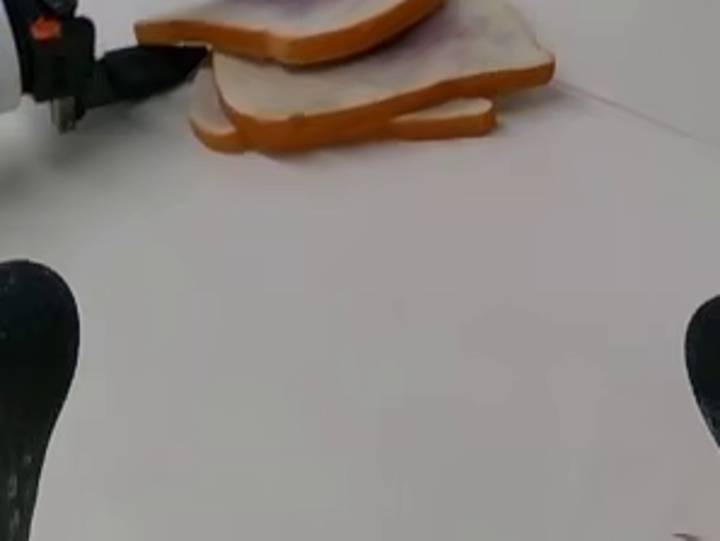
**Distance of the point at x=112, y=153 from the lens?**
429 millimeters

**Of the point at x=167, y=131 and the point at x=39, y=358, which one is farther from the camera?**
The point at x=167, y=131

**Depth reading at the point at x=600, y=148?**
371 millimeters

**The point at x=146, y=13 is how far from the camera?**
543 millimeters

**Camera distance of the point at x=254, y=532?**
257 millimeters

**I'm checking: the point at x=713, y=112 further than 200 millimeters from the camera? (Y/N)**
Y

